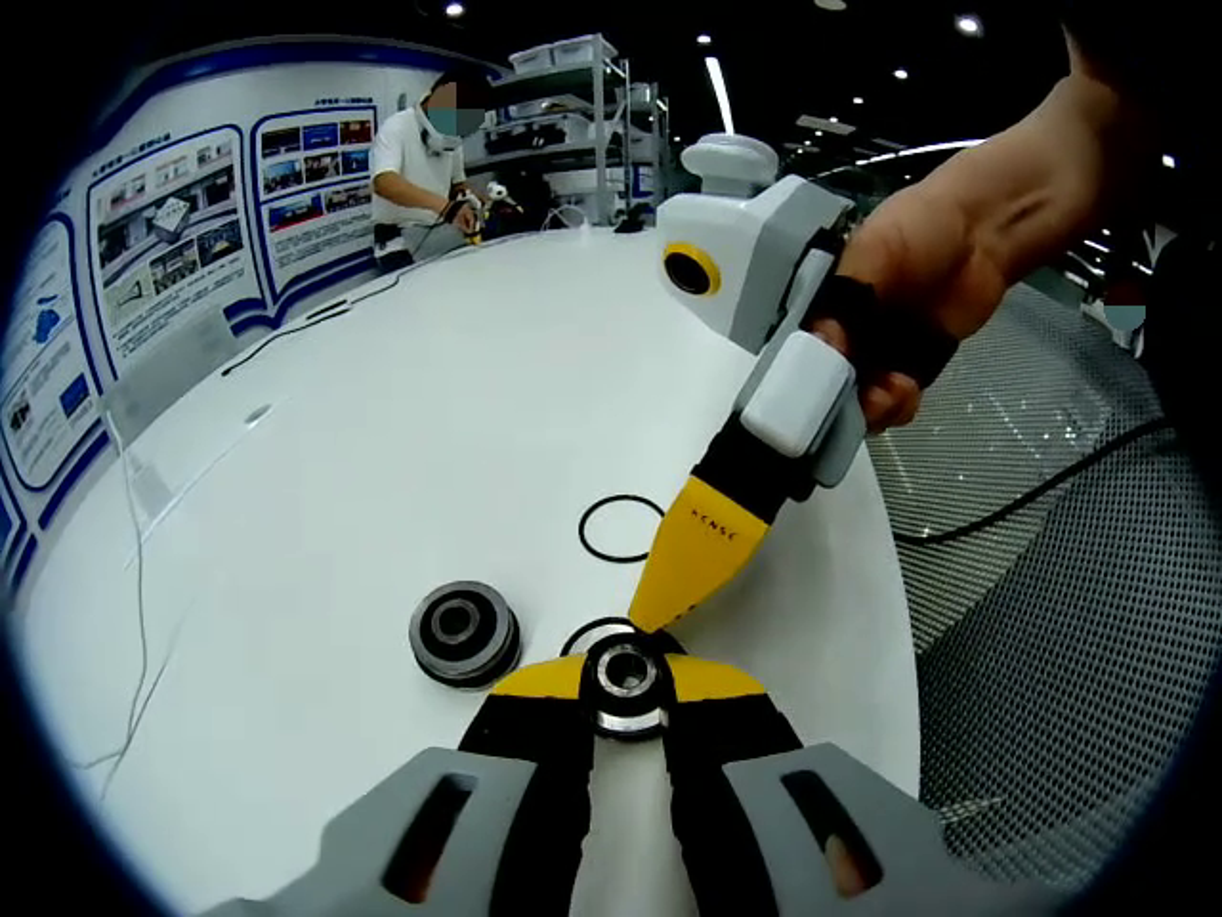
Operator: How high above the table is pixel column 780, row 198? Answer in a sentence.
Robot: It's 14.9 cm up.
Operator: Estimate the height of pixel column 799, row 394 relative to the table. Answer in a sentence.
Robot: It's 10.0 cm up.
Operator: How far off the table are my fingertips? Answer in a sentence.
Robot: The drop is 2.9 cm.
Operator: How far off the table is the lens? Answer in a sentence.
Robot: It's 14.8 cm up.
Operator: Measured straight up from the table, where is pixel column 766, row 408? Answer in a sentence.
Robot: It's 9.5 cm up.
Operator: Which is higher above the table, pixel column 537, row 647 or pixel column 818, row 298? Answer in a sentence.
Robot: It's pixel column 818, row 298.
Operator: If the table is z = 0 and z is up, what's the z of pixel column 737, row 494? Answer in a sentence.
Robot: It's 7.3 cm up.
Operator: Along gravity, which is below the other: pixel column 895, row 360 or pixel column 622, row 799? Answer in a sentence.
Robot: It's pixel column 622, row 799.
